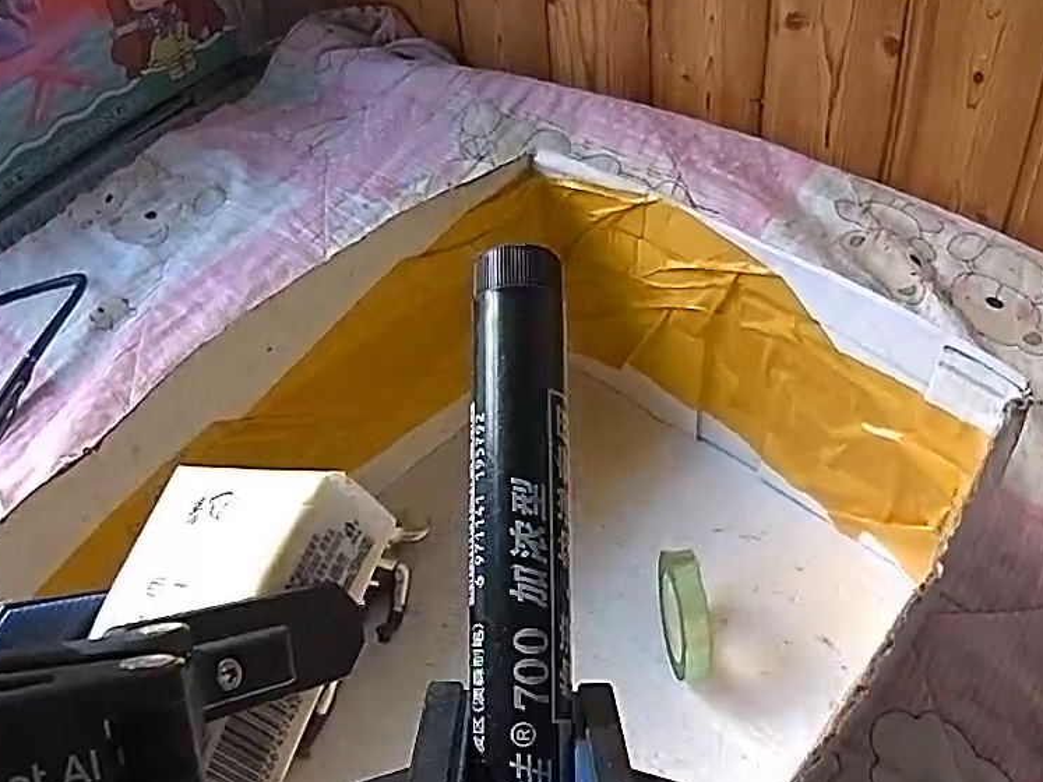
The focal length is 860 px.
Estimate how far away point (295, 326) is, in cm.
30.5
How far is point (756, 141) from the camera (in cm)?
53.1
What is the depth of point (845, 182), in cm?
50.0
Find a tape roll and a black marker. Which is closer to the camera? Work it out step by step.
Tape roll: pixel (687, 612), depth ≈ 28.6 cm
Black marker: pixel (520, 658), depth ≈ 11.0 cm
Depths: 11.0 < 28.6
Closer to the camera: black marker
